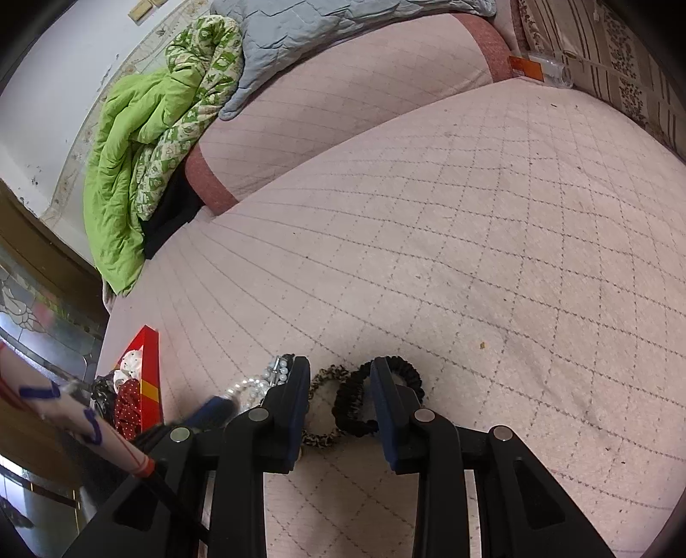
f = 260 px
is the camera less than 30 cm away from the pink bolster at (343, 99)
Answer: no
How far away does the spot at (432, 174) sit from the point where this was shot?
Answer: 26 cm
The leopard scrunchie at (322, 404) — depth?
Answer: 18 cm
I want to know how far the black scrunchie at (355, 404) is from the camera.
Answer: 16 cm
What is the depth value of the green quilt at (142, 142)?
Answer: 44 cm
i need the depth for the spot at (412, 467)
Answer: 7 cm
